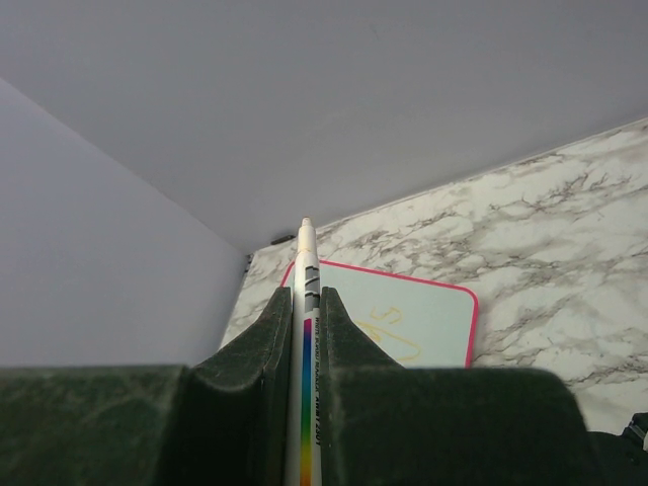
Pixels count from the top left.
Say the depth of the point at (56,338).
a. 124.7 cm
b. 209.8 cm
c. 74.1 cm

c. 74.1 cm

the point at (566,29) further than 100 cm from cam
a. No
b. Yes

a. No

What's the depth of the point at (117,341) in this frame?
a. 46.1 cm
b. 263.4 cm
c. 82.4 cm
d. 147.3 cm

c. 82.4 cm

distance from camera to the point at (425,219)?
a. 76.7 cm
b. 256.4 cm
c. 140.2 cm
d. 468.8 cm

a. 76.7 cm

